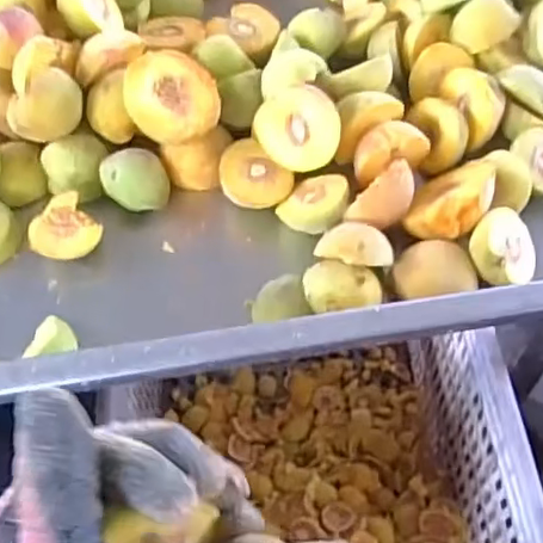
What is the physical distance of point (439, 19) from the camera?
63.1 cm

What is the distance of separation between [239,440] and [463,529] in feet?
0.881

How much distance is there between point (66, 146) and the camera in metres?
0.572

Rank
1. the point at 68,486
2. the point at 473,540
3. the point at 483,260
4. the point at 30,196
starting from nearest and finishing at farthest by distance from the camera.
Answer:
the point at 68,486 < the point at 483,260 < the point at 30,196 < the point at 473,540

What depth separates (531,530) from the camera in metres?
0.566

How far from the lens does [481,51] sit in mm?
619

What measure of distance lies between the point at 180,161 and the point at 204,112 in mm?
44

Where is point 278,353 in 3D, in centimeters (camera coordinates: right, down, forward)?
(0.4, 5.1, 44.8)

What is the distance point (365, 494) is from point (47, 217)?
1.463ft

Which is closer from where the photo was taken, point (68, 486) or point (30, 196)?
point (68, 486)

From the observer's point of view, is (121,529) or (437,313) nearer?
(121,529)

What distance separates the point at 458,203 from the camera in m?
0.511

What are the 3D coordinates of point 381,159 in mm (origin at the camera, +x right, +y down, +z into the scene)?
(83, -85, 546)

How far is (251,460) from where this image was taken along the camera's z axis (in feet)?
2.709

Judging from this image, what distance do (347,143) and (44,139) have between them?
23.3 centimetres

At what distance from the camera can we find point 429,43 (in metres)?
0.624

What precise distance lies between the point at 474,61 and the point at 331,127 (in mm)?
169

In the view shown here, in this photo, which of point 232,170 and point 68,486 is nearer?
point 68,486

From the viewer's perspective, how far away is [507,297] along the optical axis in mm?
466

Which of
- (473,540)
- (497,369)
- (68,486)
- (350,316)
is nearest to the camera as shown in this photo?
(68,486)

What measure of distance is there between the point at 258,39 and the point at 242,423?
44.8 cm

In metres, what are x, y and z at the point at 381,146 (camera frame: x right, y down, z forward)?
(0.083, -0.094, 0.544)

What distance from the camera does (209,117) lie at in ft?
1.821
